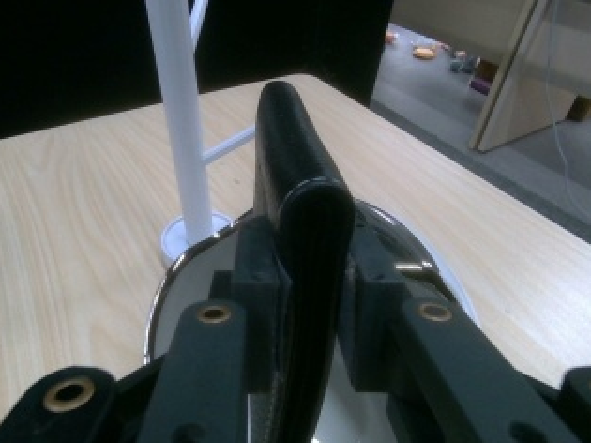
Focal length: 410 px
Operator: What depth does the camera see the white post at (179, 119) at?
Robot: 22.4 cm.
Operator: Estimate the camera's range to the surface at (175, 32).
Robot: 19.7 cm.
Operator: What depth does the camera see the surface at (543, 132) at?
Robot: 182.5 cm.
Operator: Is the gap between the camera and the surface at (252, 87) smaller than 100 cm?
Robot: Yes.
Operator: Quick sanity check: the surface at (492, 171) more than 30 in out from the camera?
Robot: Yes.
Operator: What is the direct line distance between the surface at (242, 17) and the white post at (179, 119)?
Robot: 82.7 cm.
